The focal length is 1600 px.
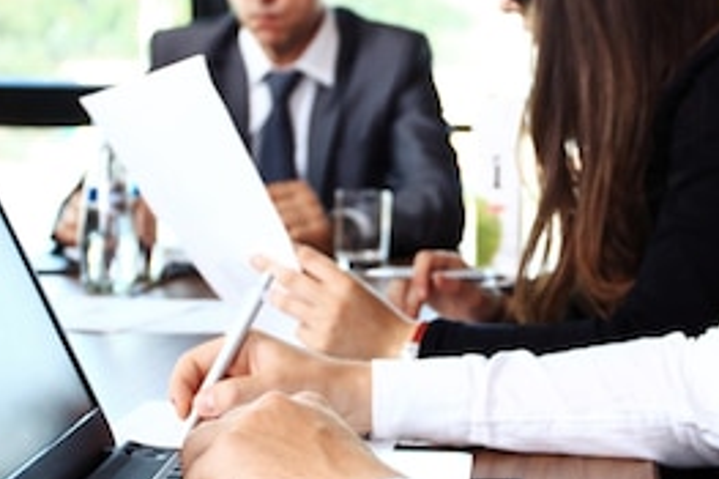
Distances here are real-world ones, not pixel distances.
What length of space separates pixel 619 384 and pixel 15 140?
11.9ft

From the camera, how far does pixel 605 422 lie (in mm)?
1407

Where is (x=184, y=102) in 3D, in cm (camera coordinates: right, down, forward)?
(-19, -15, 177)

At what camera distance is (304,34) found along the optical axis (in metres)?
3.81

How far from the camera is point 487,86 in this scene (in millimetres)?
4681

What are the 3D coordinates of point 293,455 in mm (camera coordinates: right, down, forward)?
(-38, 127, 965)

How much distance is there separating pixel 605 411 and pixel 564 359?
8 cm

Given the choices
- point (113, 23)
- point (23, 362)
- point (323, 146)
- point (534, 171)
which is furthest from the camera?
point (113, 23)

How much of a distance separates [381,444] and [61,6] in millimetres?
3567

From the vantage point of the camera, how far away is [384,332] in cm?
171

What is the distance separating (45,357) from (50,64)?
3.61 metres

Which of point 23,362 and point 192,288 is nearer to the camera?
point 23,362

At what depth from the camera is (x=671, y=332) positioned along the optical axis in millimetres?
1634

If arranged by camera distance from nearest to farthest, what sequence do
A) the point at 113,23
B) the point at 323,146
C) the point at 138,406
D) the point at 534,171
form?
the point at 138,406, the point at 534,171, the point at 323,146, the point at 113,23

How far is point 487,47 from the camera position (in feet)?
15.3

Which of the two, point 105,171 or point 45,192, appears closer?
point 105,171

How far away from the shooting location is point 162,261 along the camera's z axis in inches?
107

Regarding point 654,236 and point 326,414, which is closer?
point 326,414

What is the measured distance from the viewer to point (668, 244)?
1.71 m

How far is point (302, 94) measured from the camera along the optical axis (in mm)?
3803

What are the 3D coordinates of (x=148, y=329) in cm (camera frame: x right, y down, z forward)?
(-27, 11, 211)

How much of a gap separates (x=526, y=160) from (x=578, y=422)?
40.5 inches

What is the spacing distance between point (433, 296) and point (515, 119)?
1.56 ft
